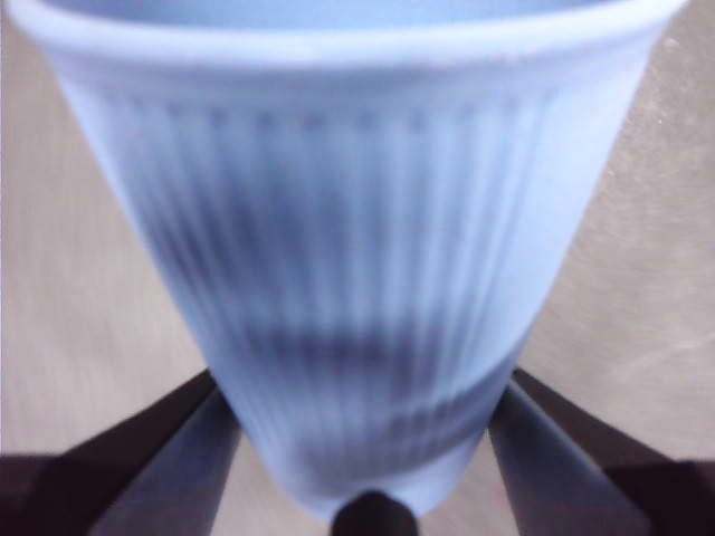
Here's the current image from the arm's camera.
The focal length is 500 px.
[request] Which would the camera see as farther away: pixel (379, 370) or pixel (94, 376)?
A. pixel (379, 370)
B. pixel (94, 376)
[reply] B.
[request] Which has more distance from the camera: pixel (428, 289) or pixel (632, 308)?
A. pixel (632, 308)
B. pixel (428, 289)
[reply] A.
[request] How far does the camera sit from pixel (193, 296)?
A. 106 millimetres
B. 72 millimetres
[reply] B.
